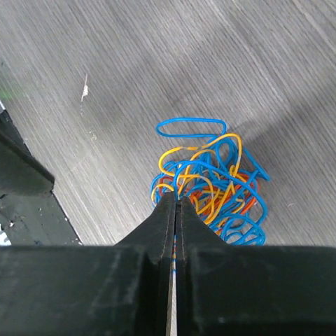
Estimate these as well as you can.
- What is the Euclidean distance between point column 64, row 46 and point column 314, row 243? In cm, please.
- roughly 24.9 centimeters
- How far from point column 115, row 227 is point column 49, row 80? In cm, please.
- roughly 14.7 centimeters
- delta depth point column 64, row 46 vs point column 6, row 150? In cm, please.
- roughly 8.9 centimeters
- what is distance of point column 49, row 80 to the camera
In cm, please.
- roughly 25.5 centimeters
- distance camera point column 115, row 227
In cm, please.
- roughly 25.2 centimeters
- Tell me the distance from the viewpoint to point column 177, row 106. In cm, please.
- roughly 20.0 centimeters
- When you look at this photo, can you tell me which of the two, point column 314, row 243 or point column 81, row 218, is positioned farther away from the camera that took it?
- point column 81, row 218
